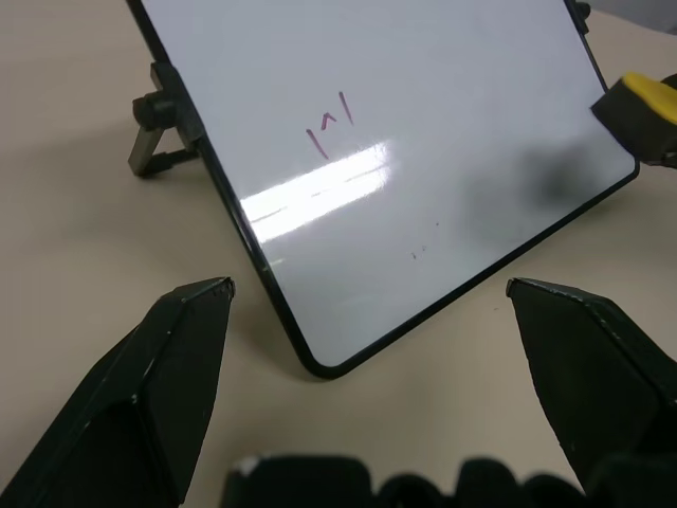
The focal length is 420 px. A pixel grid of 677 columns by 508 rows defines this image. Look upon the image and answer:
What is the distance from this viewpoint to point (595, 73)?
278 millimetres

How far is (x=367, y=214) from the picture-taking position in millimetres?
187

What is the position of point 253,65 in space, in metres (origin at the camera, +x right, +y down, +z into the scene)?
(-0.036, -0.081, 0.175)

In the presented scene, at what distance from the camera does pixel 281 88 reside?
0.179 meters

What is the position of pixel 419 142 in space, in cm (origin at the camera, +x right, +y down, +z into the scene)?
(4.0, -5.6, 20.6)

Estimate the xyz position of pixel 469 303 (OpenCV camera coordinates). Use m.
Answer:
(0.064, 0.023, 0.204)

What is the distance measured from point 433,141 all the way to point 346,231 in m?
0.070

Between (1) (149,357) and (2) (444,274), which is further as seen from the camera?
(2) (444,274)

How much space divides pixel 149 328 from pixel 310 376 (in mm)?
111

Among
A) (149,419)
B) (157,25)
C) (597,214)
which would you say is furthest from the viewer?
(597,214)

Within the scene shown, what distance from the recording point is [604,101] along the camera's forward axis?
17.7 cm

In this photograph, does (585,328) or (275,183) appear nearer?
(585,328)

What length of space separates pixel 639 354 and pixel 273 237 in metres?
0.128

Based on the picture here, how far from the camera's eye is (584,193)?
9.92 inches

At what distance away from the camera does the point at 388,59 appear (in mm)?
205

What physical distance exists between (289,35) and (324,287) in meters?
0.112

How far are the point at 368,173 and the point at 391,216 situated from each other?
2.2cm

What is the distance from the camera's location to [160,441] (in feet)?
0.206

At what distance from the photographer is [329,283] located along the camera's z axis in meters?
0.174

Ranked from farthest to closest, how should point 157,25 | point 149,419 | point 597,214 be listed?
point 597,214 → point 157,25 → point 149,419

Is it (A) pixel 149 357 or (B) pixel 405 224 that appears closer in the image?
(A) pixel 149 357

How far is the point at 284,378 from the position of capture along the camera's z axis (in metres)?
0.170

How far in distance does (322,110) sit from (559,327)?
0.139 m
